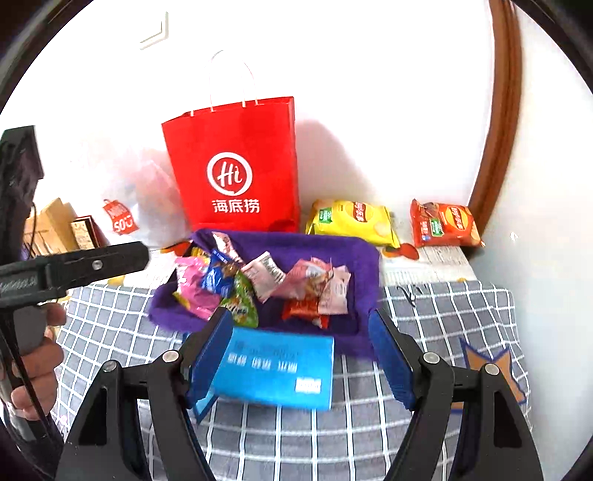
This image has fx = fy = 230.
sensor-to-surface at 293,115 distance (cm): 35.8
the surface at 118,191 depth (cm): 33.9
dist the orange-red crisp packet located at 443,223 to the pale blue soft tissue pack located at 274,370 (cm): 47.2
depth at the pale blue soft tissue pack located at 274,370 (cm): 22.7
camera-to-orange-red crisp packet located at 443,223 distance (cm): 45.7
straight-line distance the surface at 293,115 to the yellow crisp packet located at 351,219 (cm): 24.0
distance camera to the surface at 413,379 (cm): 6.3
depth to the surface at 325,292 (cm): 33.6
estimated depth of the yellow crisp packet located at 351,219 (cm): 46.3
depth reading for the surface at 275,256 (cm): 44.4
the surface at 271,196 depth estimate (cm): 40.6
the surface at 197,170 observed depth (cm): 37.5
